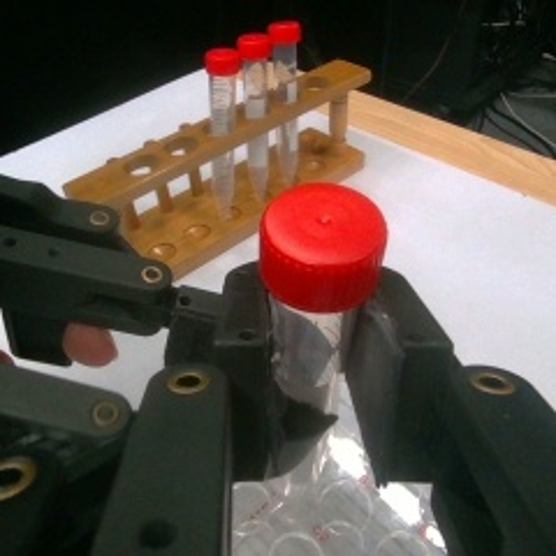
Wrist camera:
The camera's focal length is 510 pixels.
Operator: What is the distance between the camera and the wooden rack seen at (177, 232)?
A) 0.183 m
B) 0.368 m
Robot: B
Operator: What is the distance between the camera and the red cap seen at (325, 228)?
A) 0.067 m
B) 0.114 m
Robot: A
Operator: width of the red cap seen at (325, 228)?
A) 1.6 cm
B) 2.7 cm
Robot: A
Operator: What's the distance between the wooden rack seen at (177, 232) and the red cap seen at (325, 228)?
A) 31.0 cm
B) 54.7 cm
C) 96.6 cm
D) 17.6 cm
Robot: A
